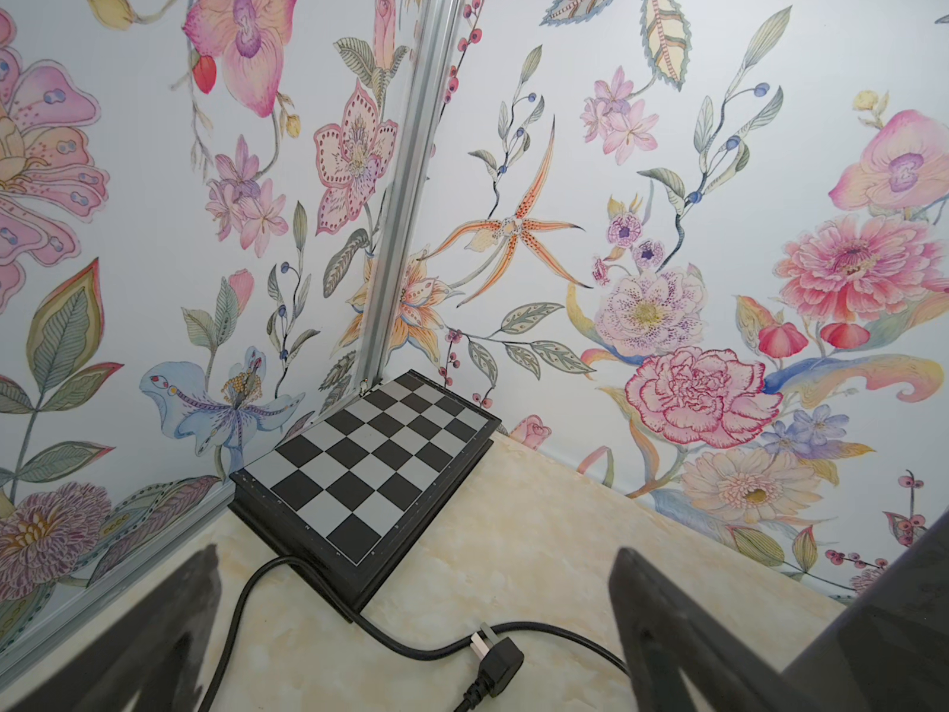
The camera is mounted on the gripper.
The lateral move that lines the hand up with the chessboard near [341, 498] is 7.1 centimetres to the left.
The along-axis distance from the fingertips to the chessboard works out to 21.2 centimetres.
